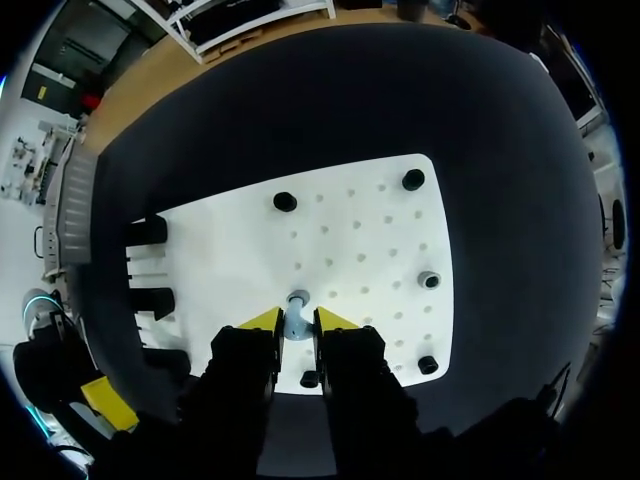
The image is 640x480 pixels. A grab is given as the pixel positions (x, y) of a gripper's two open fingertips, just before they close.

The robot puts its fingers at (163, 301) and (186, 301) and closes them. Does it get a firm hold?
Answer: Yes

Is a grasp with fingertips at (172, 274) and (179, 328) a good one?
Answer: Yes

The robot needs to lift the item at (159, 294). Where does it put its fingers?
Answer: [[170, 267], [180, 334]]

